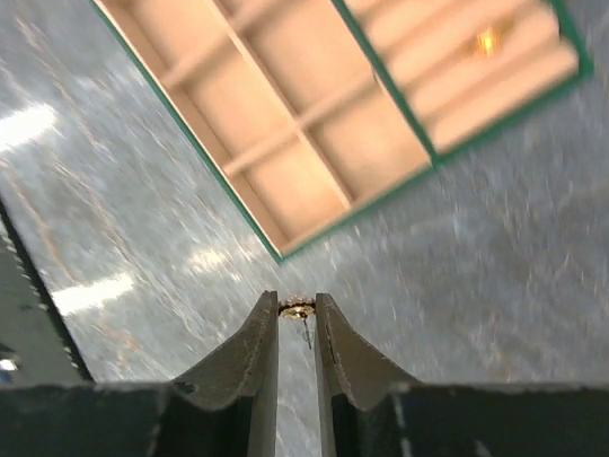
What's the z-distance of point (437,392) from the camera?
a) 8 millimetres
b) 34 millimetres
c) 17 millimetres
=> b
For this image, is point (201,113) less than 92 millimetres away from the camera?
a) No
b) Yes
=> a
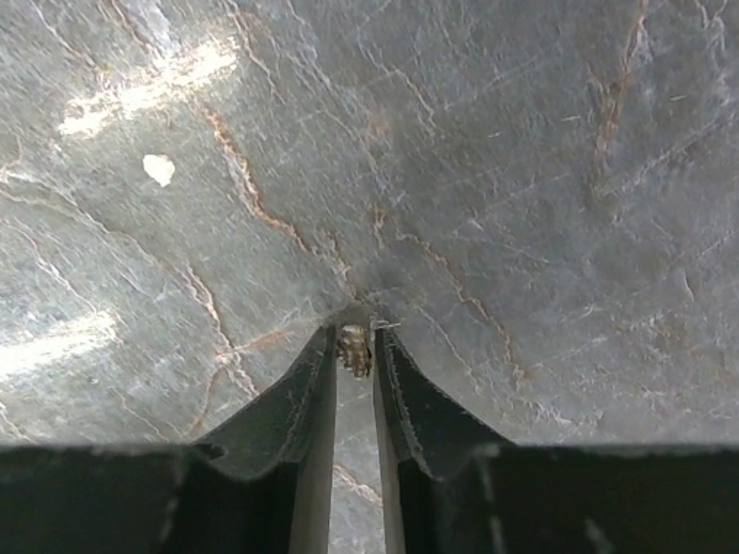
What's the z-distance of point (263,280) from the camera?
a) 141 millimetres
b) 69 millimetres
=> a
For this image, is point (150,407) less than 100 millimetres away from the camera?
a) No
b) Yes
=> a
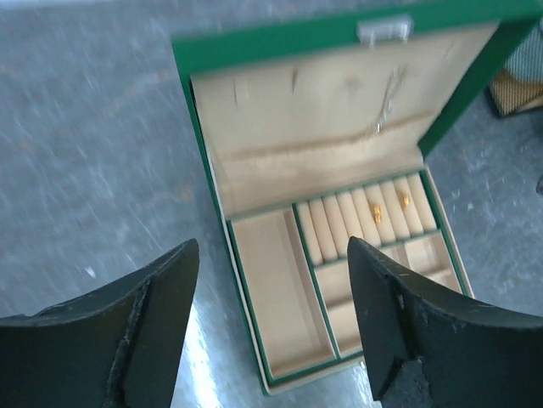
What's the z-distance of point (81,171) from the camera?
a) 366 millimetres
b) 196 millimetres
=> a
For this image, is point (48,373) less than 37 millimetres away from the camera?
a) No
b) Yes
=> a
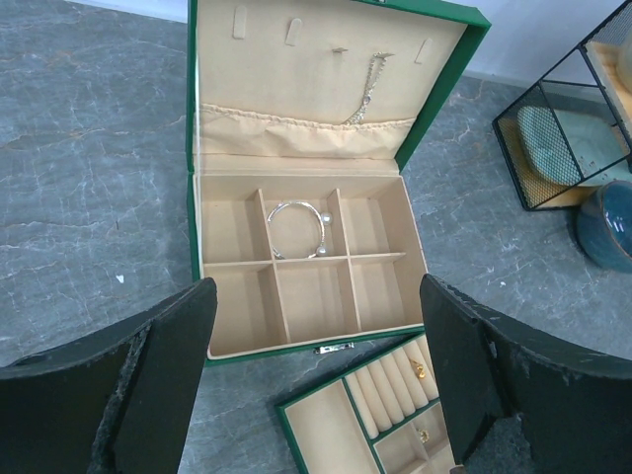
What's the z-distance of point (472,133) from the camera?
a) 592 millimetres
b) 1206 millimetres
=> a
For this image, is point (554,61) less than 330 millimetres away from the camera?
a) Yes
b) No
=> b
